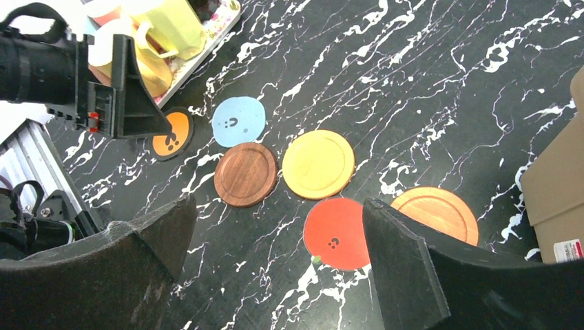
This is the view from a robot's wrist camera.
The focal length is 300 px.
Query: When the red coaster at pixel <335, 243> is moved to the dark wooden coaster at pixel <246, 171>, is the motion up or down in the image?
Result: Up
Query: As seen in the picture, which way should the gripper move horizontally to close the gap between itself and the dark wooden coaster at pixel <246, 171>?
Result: Left
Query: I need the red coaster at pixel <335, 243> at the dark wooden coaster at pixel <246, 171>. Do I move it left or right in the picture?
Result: Left
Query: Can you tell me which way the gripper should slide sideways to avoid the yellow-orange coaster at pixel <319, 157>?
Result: Left
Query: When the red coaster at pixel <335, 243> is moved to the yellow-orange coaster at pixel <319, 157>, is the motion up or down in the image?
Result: Up
